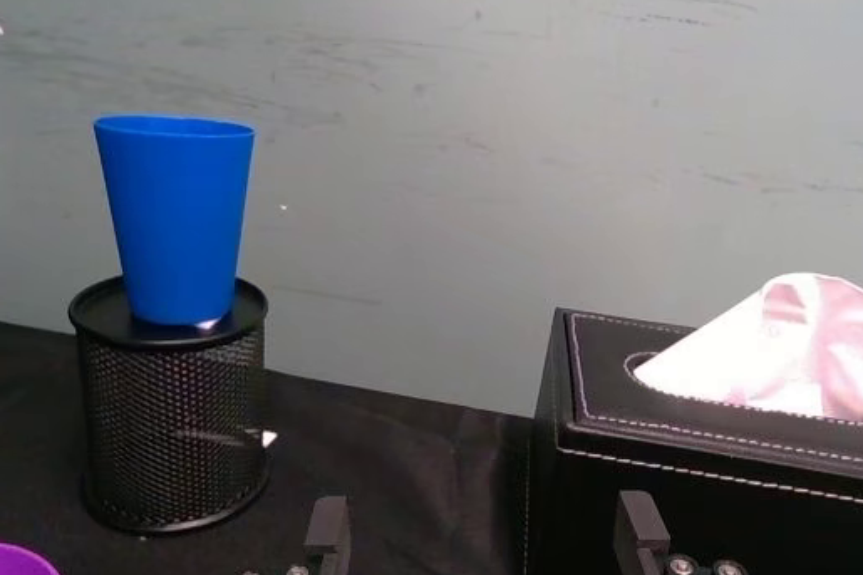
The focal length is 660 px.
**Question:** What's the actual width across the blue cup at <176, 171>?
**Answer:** About 2.0 inches.

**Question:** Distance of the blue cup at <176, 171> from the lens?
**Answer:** About 9.8 inches.

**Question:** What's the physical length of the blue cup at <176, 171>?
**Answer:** About 3.6 inches.

